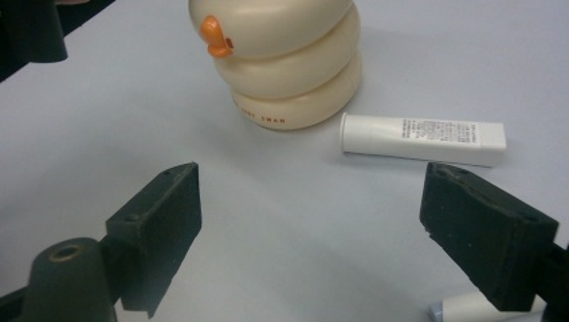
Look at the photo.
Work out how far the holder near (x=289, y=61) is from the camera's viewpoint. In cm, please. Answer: 16.5 cm
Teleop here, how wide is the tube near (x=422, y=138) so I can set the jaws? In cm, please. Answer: 2.3 cm
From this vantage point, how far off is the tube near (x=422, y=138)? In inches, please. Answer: 6.5 in
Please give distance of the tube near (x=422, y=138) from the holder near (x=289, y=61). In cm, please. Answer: 8.7 cm
